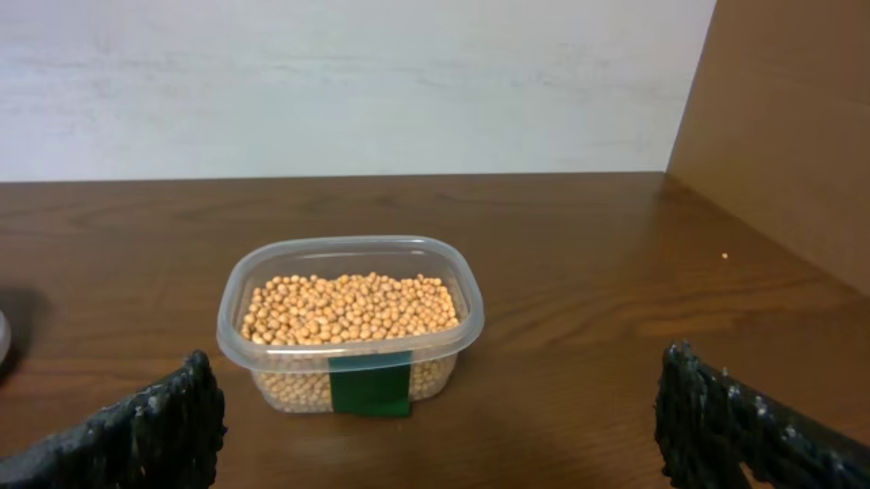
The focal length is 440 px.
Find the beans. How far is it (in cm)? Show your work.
Pixel: (345, 311)
Endpoints: (247, 311), (455, 304)
Apparent span = √((455 − 247)² + (311 − 304)²) = 208 px
Real span ≈ 13.0 cm
Depth = focal length × real span ÷ apparent span = 440 × 13.0 ÷ 208 = 27.5 cm
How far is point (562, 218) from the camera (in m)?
0.533
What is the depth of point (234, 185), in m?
0.568
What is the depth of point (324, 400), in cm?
26.4
